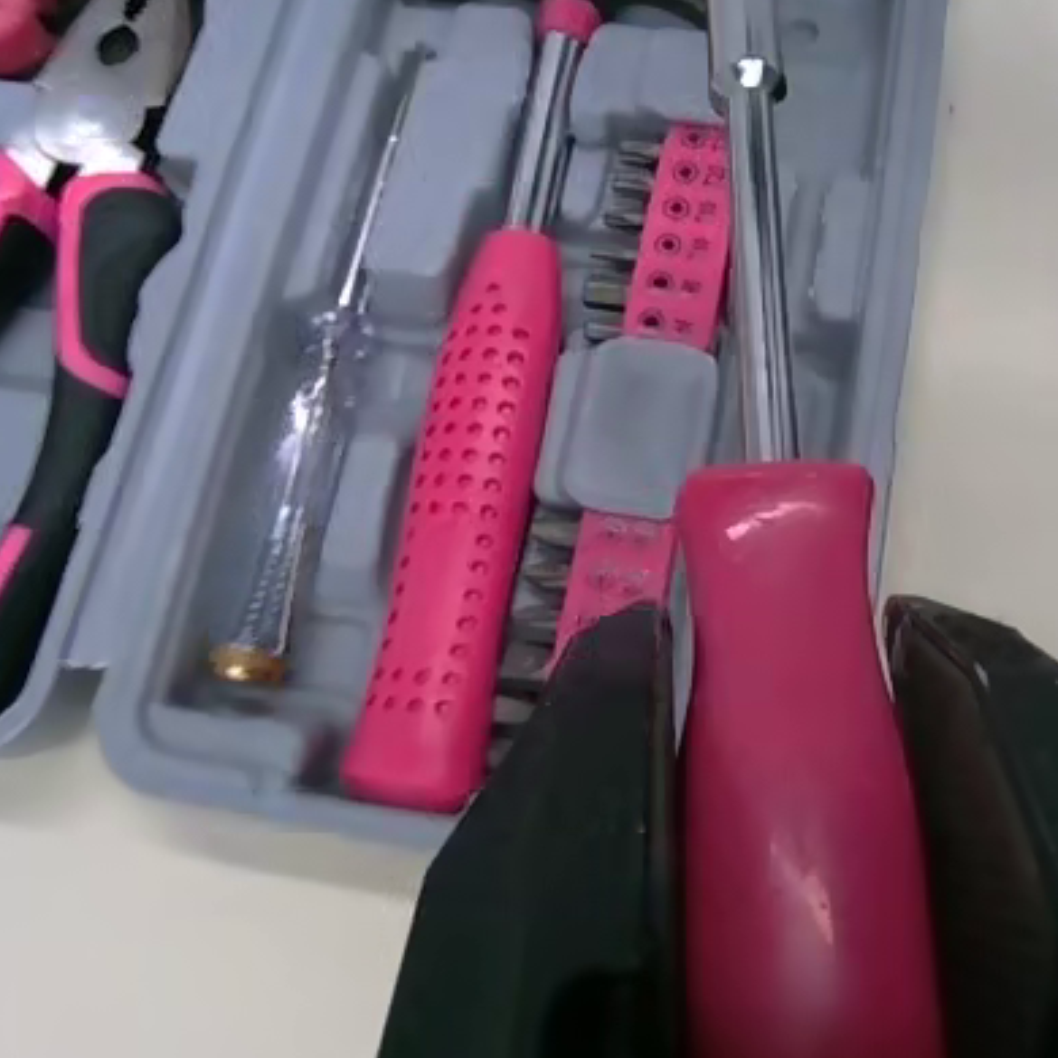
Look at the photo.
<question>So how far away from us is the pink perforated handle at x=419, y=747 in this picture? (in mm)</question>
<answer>164 millimeters</answer>
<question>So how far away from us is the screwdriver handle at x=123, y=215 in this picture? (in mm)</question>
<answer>194 millimeters</answer>
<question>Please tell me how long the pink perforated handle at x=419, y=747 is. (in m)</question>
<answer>0.101 meters</answer>
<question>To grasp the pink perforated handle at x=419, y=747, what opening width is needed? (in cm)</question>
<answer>2.1 centimeters</answer>
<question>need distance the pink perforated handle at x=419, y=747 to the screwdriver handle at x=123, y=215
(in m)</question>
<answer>0.114 meters</answer>
